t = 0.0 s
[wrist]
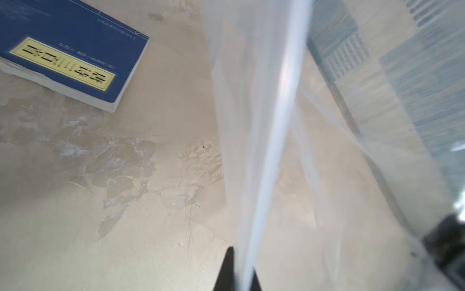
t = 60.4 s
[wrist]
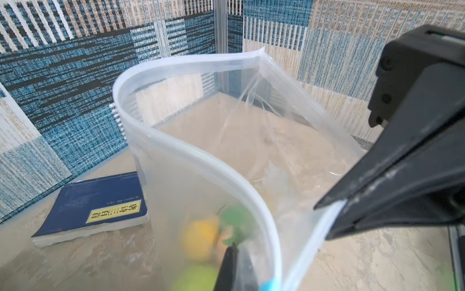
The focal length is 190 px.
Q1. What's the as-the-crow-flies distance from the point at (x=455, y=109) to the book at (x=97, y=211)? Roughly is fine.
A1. 486 mm.

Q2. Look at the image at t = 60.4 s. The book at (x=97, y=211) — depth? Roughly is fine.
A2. 384 mm.

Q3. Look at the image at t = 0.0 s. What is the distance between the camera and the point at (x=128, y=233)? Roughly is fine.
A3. 226 mm.

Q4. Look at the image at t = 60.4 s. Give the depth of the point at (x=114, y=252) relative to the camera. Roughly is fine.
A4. 344 mm.

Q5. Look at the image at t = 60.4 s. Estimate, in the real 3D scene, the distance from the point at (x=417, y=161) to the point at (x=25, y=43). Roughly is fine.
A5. 541 mm.

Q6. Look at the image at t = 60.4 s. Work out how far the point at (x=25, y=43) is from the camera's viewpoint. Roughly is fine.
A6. 350 mm.

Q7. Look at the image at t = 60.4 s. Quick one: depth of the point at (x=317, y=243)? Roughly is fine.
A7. 75 mm.

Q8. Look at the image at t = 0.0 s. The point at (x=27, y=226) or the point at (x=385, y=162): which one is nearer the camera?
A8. The point at (x=27, y=226).

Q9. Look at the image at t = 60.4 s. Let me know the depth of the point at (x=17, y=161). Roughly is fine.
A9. 396 mm.

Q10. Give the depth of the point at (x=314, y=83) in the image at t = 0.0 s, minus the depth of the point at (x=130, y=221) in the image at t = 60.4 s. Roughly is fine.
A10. 110 mm.

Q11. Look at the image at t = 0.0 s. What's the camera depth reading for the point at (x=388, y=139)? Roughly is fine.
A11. 481 mm.

